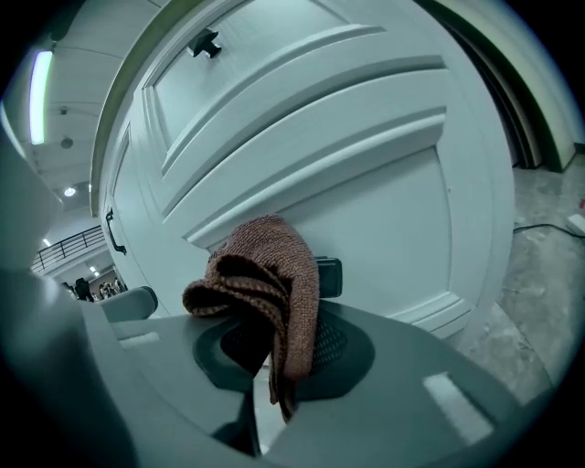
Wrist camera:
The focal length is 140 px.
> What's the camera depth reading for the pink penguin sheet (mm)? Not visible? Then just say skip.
skip
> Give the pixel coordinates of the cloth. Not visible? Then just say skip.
[264, 279]
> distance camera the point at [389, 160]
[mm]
67 millimeters.
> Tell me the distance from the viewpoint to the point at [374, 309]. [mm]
104 millimeters.
